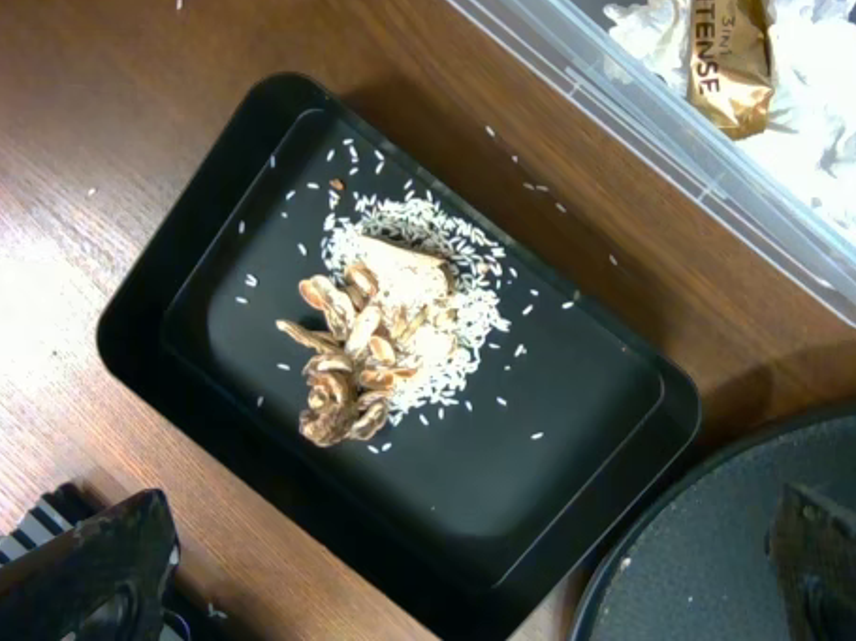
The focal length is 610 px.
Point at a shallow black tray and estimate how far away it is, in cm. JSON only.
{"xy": [465, 515], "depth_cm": 34.6}
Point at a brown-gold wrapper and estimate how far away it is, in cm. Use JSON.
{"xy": [729, 46], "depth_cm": 27.4}
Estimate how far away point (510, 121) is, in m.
0.321
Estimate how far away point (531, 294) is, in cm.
32.7
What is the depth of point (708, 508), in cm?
32.8
